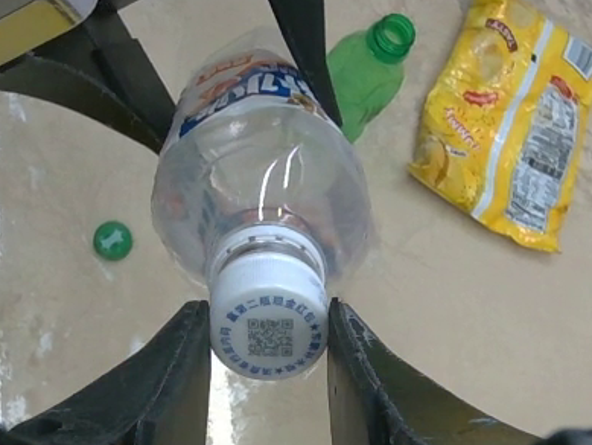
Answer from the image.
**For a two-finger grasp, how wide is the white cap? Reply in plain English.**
About 2.8 cm across.

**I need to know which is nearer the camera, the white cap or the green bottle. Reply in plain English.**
Should be the white cap.

